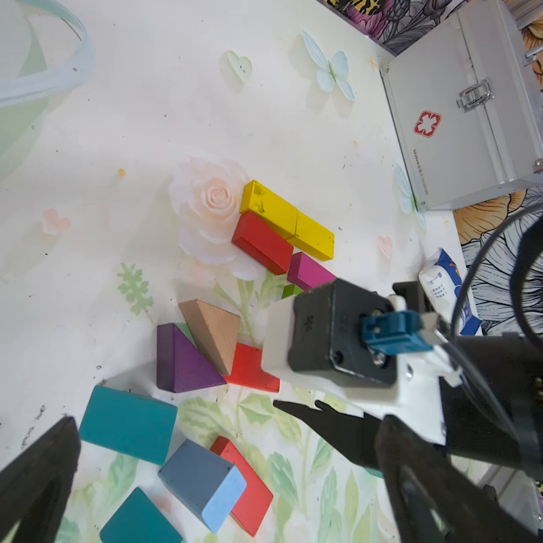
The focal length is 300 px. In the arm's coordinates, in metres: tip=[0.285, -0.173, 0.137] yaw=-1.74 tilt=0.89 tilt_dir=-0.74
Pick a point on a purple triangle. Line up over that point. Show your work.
Purple triangle: at (185, 372)
Going straight down, the gripper lands at: (127, 388)
Gap right in the picture ≈ 0.033 m
Gap up in the picture ≈ 0.009 m
Picture right, in the arm's axes = (cos(yaw), sin(yaw)) = (cos(-1.74), sin(-1.74)) = (-0.168, -0.986)
Picture up, in the arm's axes = (-sin(yaw), cos(yaw)) = (0.986, -0.168)
Move = gap right × picture right + gap up × picture up = 0.033 × (-0.168, -0.986) + 0.009 × (0.986, -0.168) = (0.003, -0.034) m
New position = tip + move = (0.285, -0.173) + (0.003, -0.034) = (0.288, -0.207) m
Length of the move = √(0.003² + (-0.034)²) = 0.034 m
Lined up already (within 0.02 m)? 0.034 ≥ 0.02, so no
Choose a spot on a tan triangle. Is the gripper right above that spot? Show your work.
Tan triangle: at (212, 325)
Going straight down, the gripper lands at: (127, 388)
Gap right in the picture ≈ 0.053 m
Gap up in the picture ≈ 0.038 m
Picture right, in the arm's axes = (cos(yaw), sin(yaw)) = (cos(-1.74), sin(-1.74)) = (-0.168, -0.986)
Picture up, in the arm's axes = (-sin(yaw), cos(yaw)) = (0.986, -0.168)
Move = gap right × picture right + gap up × picture up = 0.053 × (-0.168, -0.986) + 0.038 × (0.986, -0.168) = (0.029, -0.059) m
New position = tip + move = (0.285, -0.173) + (0.029, -0.059) = (0.314, -0.232) m
Length of the move = √(0.029² + (-0.059)²) = 0.066 m
Lined up (within 0.02 m)? 0.066 ≥ 0.02, so no
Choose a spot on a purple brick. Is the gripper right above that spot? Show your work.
Purple brick: at (306, 274)
Going straight down, the gripper lands at: (127, 388)
Gap right in the picture ≈ 0.173 m
Gap up in the picture ≈ 0.088 m
Picture right, in the arm's axes = (cos(yaw), sin(yaw)) = (cos(-1.74), sin(-1.74)) = (-0.168, -0.986)
Picture up, in the arm's axes = (-sin(yaw), cos(yaw)) = (0.986, -0.168)
Move = gap right × picture right + gap up × picture up = 0.173 × (-0.168, -0.986) + 0.088 × (0.986, -0.168) = (0.058, -0.185) m
New position = tip + move = (0.285, -0.173) + (0.058, -0.185) = (0.343, -0.358) m
Length of the move = √(0.058² + (-0.185)²) = 0.194 m
Lined up (within 0.02 m)? 0.194 ≥ 0.02, so no
